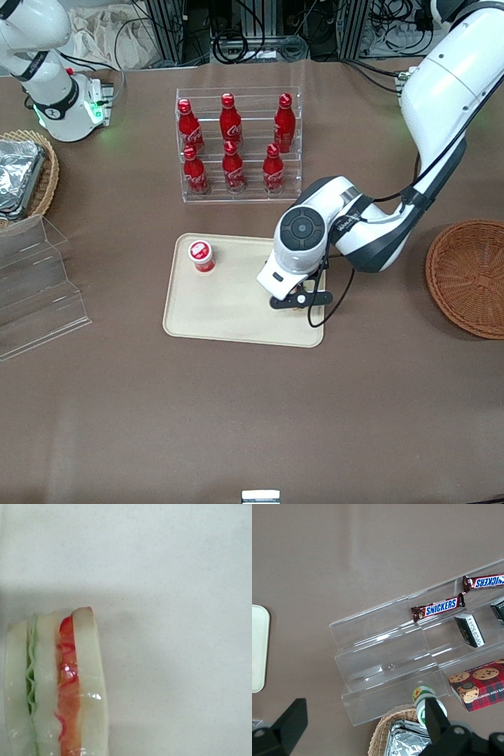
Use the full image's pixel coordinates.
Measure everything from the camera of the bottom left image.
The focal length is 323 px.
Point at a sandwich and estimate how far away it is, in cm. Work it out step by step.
Position in the image: (56, 705)
Opposite edges: (9, 737), (108, 728)
Apparent size = sqrt((108 - 9)**2 + (737 - 728)**2) = 99 px
Actual size ~ 4.2 cm
Distance = focal length * actual size / apparent size = 323 * 4.2 / 99 = 13.7 cm
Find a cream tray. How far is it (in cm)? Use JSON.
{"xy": [210, 581], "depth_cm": 19.6}
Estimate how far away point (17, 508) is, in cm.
18.4
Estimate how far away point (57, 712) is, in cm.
13.1
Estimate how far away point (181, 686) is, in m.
0.215
